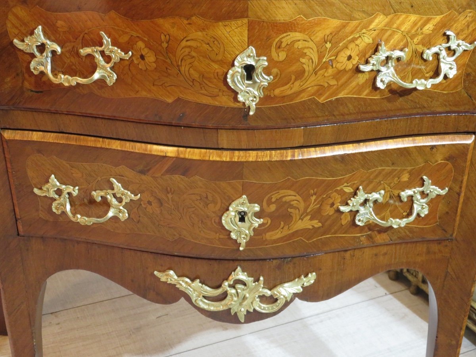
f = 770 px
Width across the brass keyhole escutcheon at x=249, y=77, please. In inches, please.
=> ~2.1 in
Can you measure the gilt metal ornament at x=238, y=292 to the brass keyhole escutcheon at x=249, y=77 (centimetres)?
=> ~30.3 cm
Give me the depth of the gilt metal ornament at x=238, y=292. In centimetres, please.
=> ~104.7 cm
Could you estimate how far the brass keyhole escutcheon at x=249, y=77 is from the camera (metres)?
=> ~0.919 m
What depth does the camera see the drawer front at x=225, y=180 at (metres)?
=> ~0.971 m
